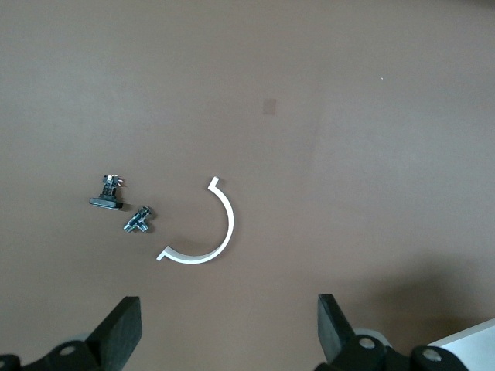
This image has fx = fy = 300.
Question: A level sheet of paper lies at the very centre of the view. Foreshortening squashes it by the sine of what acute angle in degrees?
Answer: 85

